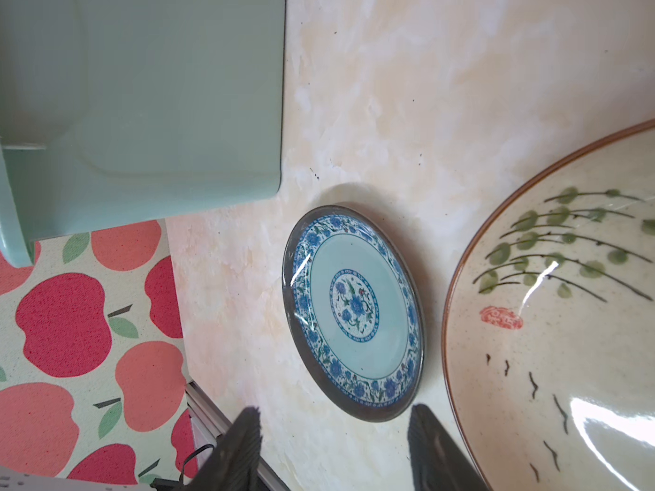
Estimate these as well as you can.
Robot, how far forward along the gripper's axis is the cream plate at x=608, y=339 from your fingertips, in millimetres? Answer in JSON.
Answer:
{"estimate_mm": 36}
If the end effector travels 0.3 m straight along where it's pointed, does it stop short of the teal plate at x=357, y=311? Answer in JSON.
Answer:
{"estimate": false}
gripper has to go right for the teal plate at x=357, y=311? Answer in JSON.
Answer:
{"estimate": true}
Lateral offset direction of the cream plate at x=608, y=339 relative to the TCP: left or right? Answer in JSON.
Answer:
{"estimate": "right"}
